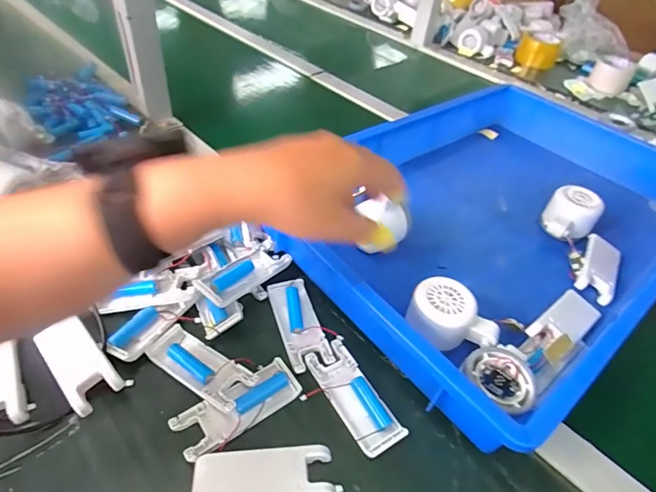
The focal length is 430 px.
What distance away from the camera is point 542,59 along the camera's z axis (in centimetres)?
99.7

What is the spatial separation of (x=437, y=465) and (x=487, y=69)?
2.919ft

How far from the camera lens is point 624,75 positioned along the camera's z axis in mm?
904

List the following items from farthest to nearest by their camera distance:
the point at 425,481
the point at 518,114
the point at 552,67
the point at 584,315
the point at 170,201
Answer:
the point at 552,67 > the point at 518,114 > the point at 584,315 > the point at 425,481 > the point at 170,201

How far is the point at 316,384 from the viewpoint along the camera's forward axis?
0.386 metres

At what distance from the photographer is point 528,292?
48.8 centimetres

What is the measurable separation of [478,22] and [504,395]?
0.993 m

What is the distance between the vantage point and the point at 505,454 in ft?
1.184

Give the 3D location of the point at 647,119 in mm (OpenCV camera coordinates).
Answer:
(642, -253, 855)

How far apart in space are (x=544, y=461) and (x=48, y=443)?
1.330 feet

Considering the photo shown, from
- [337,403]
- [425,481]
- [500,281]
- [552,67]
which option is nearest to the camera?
[425,481]

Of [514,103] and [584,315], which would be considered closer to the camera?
[584,315]

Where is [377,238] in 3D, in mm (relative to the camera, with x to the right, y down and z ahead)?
(36, -6, 315)

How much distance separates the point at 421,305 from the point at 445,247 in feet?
0.526

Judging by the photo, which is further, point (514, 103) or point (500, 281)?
point (514, 103)

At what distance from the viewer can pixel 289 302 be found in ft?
1.461

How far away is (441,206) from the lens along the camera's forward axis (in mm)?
585

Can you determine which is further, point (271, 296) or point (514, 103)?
point (514, 103)

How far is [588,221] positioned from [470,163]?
197mm

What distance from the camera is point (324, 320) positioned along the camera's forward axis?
44.1 cm

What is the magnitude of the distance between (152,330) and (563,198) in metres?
0.503

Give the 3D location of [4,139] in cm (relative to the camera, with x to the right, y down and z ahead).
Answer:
(-41.0, -13.4, 53.9)

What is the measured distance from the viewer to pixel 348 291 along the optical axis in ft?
1.501
